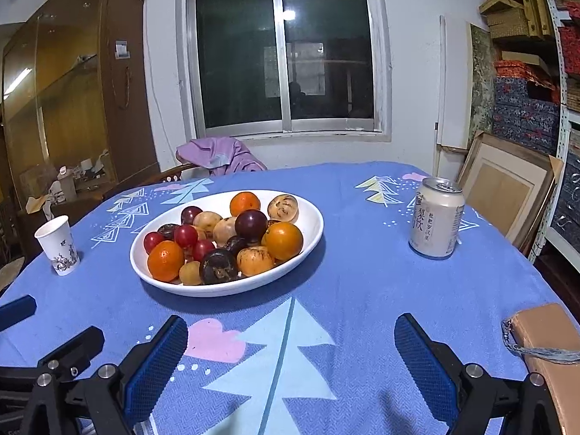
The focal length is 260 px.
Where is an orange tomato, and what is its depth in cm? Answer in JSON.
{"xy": [284, 240], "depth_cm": 25.8}
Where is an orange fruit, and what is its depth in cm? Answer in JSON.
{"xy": [165, 261], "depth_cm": 25.3}
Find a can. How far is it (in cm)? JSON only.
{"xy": [440, 203], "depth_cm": 25.9}
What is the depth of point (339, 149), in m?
1.366
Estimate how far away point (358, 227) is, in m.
0.375
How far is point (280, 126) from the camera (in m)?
1.429
